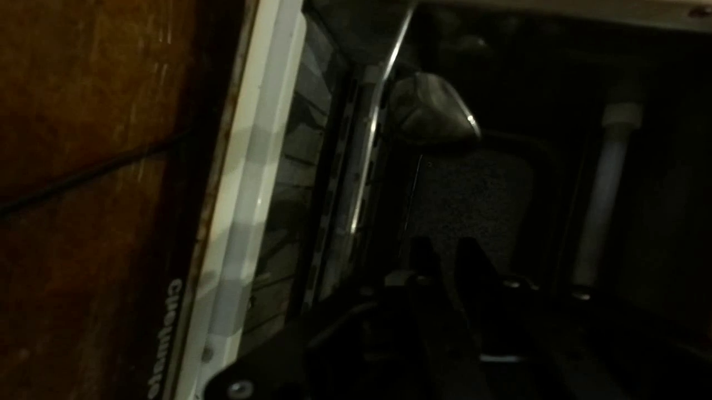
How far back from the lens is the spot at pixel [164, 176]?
about 14.7 cm
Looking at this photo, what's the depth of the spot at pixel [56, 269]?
about 11.4 cm
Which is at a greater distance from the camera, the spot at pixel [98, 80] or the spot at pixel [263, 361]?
the spot at pixel [98, 80]
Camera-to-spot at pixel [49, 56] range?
about 9.8 cm
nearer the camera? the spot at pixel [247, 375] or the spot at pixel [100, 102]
the spot at pixel [247, 375]
